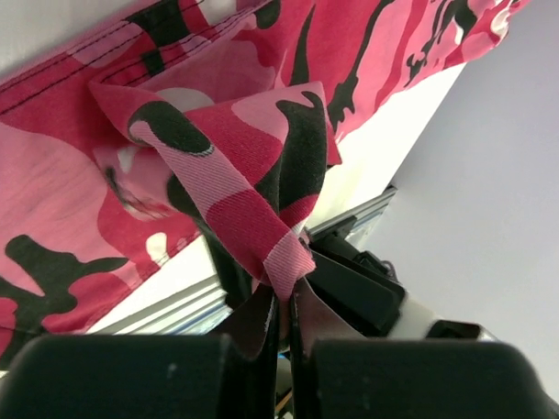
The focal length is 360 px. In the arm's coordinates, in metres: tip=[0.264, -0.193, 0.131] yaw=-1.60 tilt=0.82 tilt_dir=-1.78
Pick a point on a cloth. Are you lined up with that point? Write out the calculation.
Cloth: at (232, 75)
Going straight down, the gripper lands at: (126, 131)
Offset right in the image ≈ 0.070 m
Offset up in the image ≈ 0.001 m
Image right, in the arm's axes = (cos(yaw), sin(yaw)) = (cos(-1.60), sin(-1.60)) = (-0.029, -1.000)
Image up, in the arm's axes = (-sin(yaw), cos(yaw)) = (1.000, -0.029)
Move = offset right · image right + offset up · image up = 0.070 · (-0.029, -1.000) + 0.001 · (1.000, -0.029) = (-0.001, -0.070) m
Target = tip + move = (0.264, -0.193) + (-0.001, -0.070) = (0.263, -0.263) m
Length of the move = √((-0.001)² + (-0.070)²) = 0.070 m
Lined up (within 0.02 m)? 0.070 ≥ 0.02, so no
